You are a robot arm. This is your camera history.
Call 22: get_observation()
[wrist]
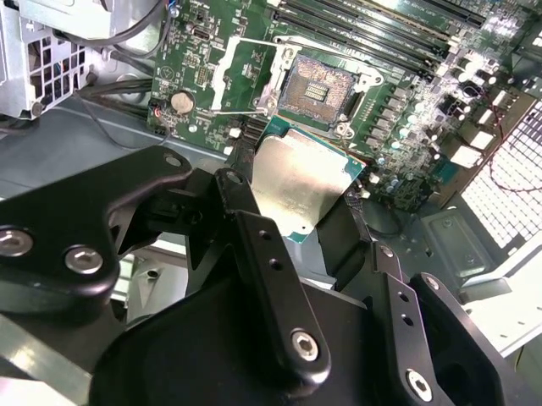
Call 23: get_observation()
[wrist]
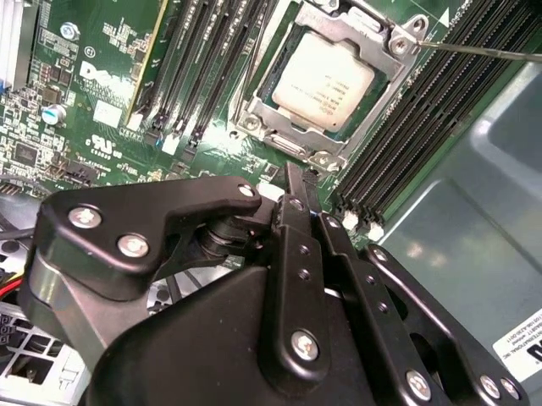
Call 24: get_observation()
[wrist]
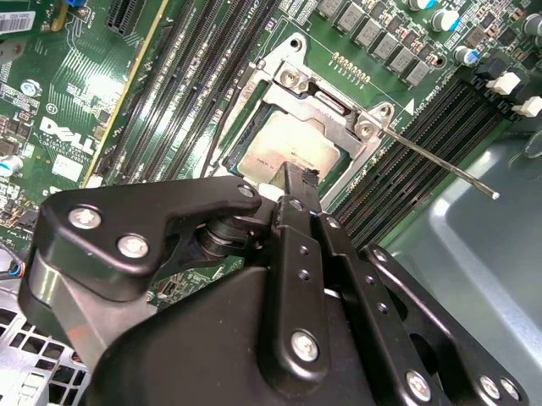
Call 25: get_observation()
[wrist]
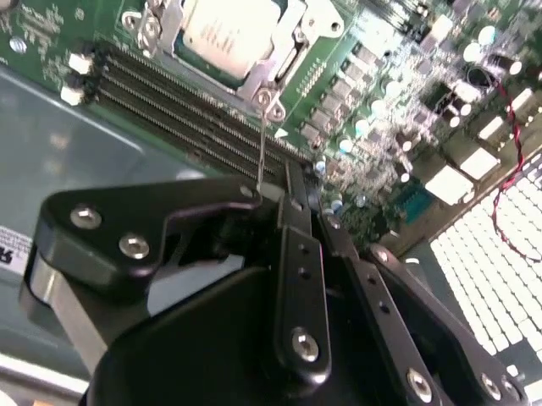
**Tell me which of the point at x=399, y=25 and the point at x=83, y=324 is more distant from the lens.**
the point at x=399, y=25

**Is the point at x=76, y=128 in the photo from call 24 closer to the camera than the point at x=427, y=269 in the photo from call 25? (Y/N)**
Y

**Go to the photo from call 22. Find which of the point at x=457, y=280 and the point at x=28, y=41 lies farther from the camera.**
the point at x=457, y=280

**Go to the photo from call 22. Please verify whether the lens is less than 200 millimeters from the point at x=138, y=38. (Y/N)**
N

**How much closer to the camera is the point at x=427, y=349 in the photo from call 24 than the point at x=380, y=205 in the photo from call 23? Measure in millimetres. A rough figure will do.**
117 millimeters

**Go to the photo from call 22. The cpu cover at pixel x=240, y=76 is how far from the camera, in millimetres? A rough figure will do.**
roughly 298 millimeters

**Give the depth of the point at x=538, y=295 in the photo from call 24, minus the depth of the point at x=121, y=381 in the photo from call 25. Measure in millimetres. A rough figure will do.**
84 millimeters

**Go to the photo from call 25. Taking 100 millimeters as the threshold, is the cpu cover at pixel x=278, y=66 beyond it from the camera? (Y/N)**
Y

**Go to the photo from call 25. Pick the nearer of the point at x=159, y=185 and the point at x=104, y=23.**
the point at x=159, y=185

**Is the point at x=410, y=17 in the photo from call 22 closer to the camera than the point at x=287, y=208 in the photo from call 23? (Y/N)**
N

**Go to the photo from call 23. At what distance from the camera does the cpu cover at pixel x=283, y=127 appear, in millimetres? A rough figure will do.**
roughly 183 millimeters

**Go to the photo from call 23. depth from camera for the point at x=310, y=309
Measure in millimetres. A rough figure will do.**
roughly 73 millimeters

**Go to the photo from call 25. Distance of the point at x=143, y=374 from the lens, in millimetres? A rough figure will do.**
roughly 53 millimeters

